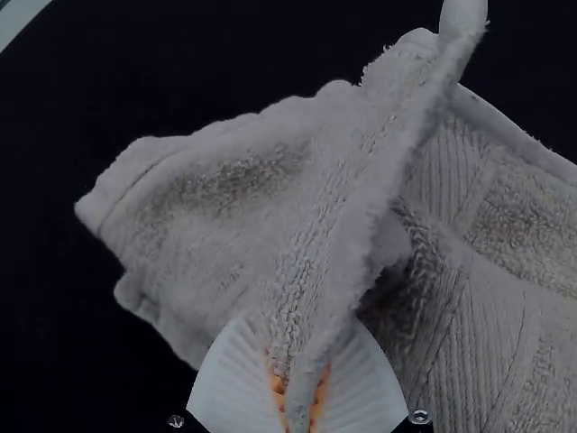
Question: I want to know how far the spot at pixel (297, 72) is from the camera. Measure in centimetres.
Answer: 26.3 centimetres

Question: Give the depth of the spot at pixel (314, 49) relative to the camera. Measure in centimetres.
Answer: 26.9 centimetres

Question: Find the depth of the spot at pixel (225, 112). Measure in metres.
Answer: 0.262 metres

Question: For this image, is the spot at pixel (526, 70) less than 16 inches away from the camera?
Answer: yes

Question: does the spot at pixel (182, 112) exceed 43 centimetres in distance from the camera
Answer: no

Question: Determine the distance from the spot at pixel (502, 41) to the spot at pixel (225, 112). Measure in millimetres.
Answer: 161 millimetres

